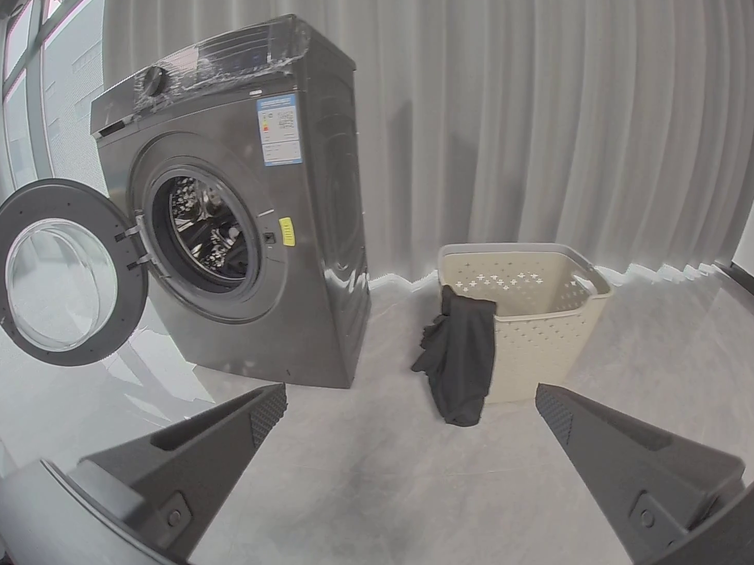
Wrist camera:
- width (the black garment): 15.0 cm
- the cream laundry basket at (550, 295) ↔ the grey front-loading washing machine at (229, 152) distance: 86.1 cm
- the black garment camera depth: 47.4 cm
